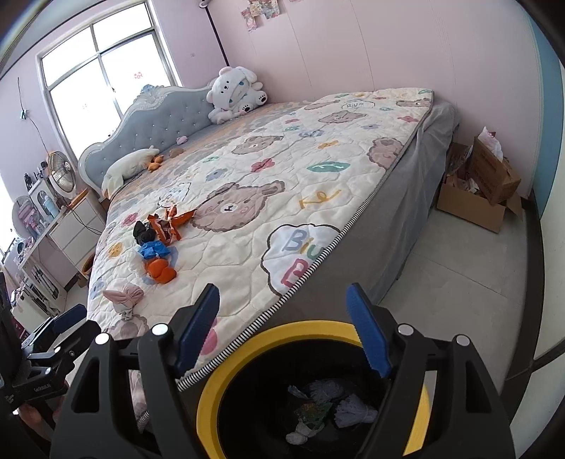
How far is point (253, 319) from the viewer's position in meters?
0.269

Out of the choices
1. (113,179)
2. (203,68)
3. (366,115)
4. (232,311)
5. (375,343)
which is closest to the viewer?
(375,343)

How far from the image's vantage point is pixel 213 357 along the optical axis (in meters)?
0.236

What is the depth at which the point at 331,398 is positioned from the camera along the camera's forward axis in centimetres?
33.5

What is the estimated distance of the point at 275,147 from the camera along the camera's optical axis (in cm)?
75.6

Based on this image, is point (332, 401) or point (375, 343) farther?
point (332, 401)

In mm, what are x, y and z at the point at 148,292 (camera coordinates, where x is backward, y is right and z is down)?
(-341, -256, 120)

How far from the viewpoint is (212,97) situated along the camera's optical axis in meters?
1.910

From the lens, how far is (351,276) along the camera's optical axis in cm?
38.8

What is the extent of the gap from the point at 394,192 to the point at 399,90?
1.119m

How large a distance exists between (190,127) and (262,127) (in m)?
1.364

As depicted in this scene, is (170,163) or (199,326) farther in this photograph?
(170,163)

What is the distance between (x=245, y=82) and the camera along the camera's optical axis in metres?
1.857

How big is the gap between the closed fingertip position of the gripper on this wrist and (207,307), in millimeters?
49

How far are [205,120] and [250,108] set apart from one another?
521 millimetres

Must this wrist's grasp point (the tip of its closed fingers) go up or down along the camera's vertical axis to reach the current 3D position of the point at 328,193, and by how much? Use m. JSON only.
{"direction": "up", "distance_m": 0.108}

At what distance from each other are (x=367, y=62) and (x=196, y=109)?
177.4 cm

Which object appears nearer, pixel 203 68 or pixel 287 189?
pixel 287 189

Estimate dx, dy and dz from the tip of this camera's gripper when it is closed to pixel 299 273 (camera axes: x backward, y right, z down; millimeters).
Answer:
(-175, 21, 26)

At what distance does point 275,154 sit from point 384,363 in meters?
0.698

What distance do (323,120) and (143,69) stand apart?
7.667ft

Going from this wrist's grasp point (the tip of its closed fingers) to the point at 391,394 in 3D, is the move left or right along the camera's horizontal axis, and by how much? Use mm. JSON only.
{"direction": "right", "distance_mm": 32}

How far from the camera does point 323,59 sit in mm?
1317

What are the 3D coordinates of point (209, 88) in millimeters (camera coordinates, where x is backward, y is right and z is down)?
(-1960, -838, -1581)

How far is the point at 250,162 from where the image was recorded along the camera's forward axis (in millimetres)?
704

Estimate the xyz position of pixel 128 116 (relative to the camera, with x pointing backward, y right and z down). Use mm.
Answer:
(-1560, -1576, -1144)

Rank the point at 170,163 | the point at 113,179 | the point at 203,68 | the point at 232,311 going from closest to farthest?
1. the point at 232,311
2. the point at 170,163
3. the point at 113,179
4. the point at 203,68
